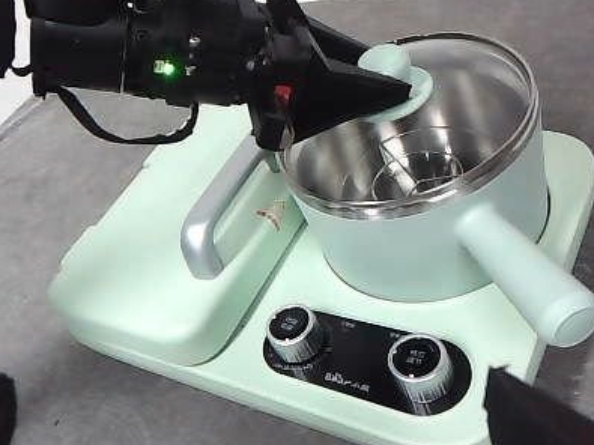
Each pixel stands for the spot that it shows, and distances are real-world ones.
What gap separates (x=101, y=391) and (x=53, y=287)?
0.094 meters

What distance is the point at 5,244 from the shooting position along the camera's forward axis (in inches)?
29.23

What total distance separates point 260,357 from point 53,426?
20.8 cm

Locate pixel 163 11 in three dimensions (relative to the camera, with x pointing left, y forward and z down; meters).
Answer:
(0.066, 0.333, -0.104)

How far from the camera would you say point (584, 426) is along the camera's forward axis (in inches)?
3.99

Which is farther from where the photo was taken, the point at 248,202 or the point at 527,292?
the point at 248,202

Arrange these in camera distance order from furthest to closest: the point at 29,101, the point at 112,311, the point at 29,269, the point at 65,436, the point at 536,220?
the point at 29,101 → the point at 29,269 → the point at 65,436 → the point at 112,311 → the point at 536,220

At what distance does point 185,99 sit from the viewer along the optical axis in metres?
0.363

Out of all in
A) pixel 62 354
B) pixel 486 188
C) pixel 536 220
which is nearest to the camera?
pixel 486 188

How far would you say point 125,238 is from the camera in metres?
0.530

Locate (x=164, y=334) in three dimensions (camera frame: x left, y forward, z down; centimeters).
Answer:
(8.8, 44.6, 7.5)

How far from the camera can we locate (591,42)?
2.093 feet

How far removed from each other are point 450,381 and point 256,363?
0.411 feet

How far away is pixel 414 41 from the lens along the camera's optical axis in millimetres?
447

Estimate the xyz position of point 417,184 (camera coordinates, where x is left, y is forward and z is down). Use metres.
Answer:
(-0.079, 0.454, -0.025)

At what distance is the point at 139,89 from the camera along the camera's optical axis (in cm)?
35.4

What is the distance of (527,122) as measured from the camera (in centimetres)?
37.9

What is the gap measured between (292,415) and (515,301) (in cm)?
16.0

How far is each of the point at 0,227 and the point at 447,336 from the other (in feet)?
1.868

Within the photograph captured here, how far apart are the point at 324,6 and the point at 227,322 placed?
551 mm

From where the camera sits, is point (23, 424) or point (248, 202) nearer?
point (248, 202)

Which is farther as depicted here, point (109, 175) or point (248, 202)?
point (109, 175)

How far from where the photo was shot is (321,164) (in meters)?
0.440
